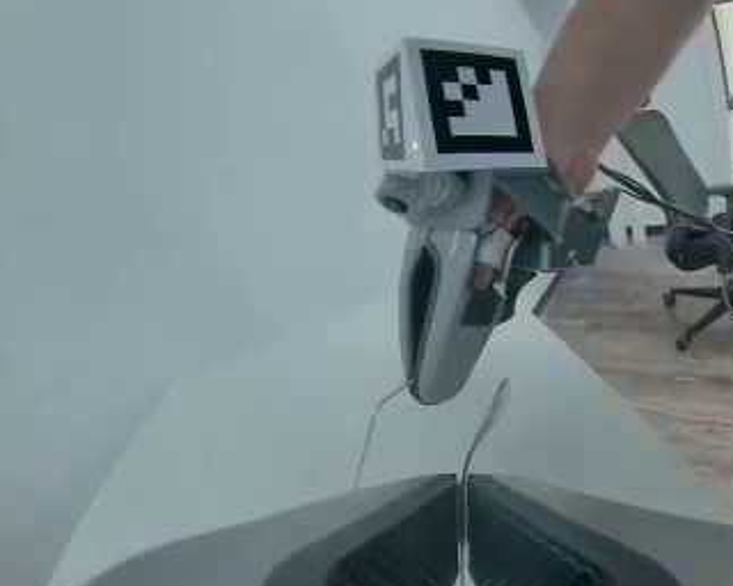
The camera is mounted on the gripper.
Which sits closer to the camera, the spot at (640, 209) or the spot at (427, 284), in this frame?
spot at (427, 284)
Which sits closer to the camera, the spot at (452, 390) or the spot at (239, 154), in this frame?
spot at (452, 390)
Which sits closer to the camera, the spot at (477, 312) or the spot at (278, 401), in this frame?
spot at (477, 312)
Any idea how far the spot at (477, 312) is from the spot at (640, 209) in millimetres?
2247
